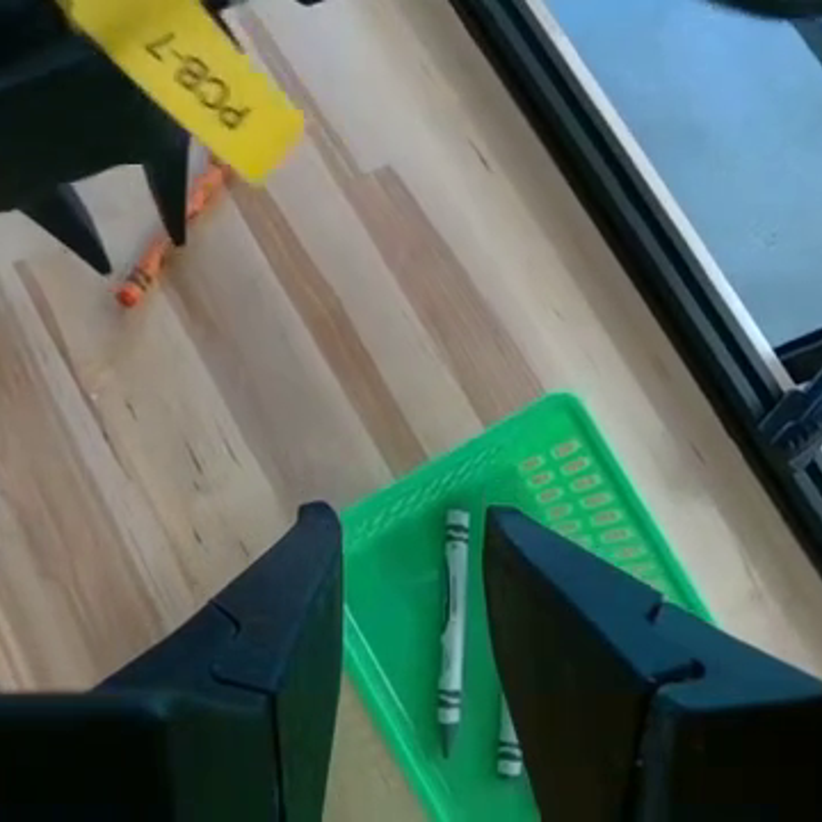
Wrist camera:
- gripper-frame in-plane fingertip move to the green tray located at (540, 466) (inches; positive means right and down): (2.4, 2.5)
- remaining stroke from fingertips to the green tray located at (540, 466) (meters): 0.163
